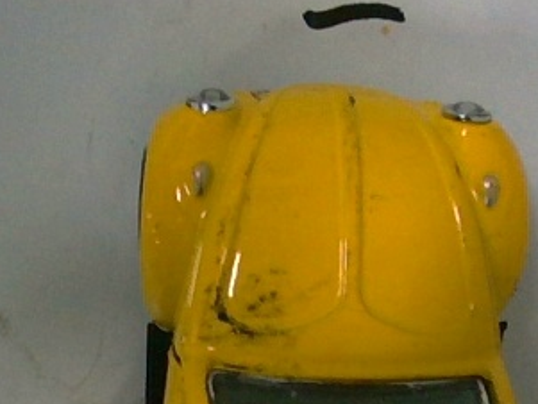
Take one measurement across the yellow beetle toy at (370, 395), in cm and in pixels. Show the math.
Actual size ≈ 3.9 cm
Edge pixels: (162, 394), (511, 396)
Apparent size = √((511 − 162)² + (396 − 394)²) = 349 px
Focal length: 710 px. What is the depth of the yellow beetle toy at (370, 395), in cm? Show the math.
Depth = focal length × actual size ÷ apparent size = 710 × 3.9 ÷ 349 = 7.9 cm
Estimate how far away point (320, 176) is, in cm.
7.8
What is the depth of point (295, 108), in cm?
8.2
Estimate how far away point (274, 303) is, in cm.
7.7
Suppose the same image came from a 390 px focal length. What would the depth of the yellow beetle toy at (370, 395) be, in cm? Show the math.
Depth = focal length × actual size ÷ apparent size = 390 × 3.9 ÷ 349 = 4.4 cm
